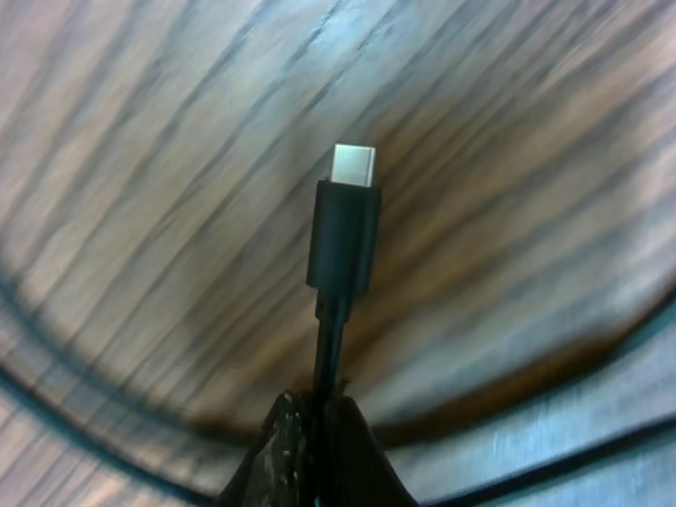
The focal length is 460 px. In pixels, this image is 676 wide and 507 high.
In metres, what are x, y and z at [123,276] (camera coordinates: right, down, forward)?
(-0.049, 0.005, 0.104)

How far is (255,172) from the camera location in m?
0.09

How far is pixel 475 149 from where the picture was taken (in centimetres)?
8.8

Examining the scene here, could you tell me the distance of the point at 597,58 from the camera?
0.267ft

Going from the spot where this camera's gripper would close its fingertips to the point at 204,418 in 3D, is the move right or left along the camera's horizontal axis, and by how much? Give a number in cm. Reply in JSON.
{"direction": "left", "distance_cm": 3.0}

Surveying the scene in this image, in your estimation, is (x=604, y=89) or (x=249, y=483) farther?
(x=604, y=89)

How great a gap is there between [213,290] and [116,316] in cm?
2.6

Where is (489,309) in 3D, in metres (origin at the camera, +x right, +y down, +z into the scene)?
(0.032, 0.012, 0.096)

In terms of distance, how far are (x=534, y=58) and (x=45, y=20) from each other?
9.6 cm

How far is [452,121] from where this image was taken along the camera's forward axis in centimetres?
8.7

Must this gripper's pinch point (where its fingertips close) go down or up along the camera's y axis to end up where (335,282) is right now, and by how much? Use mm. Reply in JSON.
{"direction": "up", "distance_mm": 29}

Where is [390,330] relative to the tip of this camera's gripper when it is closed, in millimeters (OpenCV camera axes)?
(14, -18, 5)

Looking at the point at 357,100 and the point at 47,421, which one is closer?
the point at 357,100

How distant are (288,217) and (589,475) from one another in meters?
0.09

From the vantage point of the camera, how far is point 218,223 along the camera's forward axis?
0.10 m

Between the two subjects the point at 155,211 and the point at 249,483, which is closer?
the point at 249,483

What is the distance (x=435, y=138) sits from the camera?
0.289 ft

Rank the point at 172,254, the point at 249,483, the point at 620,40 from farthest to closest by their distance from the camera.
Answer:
the point at 172,254, the point at 620,40, the point at 249,483

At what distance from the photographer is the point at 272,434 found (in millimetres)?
73

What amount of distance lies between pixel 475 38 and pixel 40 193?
3.82 inches

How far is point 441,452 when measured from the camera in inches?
4.19

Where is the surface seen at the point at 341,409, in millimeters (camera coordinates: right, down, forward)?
(1, 28, 83)

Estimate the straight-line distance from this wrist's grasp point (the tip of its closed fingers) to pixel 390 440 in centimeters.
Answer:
2.1

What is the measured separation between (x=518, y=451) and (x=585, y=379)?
22 millimetres

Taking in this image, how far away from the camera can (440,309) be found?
97 mm

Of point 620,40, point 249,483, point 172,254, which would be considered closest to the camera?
point 249,483

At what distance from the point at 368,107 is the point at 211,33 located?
1.32 inches
